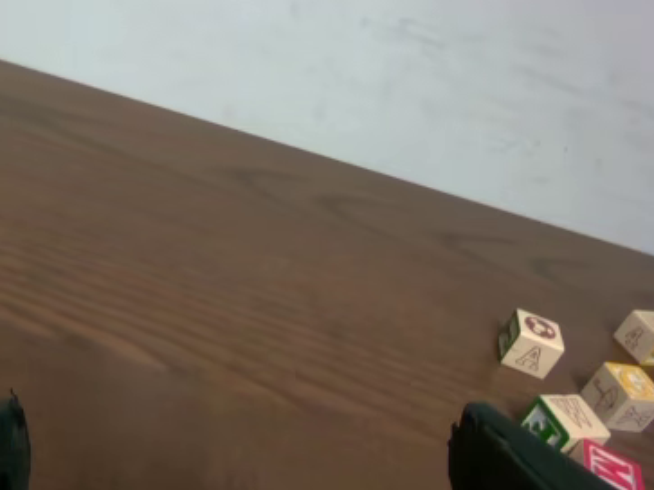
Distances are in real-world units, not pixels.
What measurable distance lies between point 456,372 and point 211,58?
14.40 inches

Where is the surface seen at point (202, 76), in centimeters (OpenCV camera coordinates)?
(-12.5, -16.9, 56.8)

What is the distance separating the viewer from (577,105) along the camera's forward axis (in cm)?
58.9

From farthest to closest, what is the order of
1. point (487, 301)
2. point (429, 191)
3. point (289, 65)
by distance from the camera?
1. point (429, 191)
2. point (289, 65)
3. point (487, 301)

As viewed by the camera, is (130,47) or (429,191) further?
(429,191)

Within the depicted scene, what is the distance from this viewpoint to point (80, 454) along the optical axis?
25.5cm

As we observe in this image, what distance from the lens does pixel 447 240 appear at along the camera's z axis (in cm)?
55.0

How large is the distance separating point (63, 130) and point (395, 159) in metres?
0.326

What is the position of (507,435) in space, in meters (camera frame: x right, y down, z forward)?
(0.024, 0.026, 0.086)

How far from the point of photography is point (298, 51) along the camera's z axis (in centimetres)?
55.7

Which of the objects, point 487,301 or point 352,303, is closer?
point 352,303

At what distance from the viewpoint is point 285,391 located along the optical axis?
0.332m

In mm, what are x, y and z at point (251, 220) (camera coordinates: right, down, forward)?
(-62, -20, 465)

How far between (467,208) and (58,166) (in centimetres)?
39.7

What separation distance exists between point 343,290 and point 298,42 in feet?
0.849

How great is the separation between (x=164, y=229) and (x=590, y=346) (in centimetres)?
33.5

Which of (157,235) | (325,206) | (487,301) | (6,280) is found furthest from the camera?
(325,206)

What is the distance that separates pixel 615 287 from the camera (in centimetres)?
58.2

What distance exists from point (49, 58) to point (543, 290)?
517 millimetres

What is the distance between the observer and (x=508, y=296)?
504 millimetres

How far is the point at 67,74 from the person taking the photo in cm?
56.5

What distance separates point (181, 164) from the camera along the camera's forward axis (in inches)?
19.75

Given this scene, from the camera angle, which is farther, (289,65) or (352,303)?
(289,65)
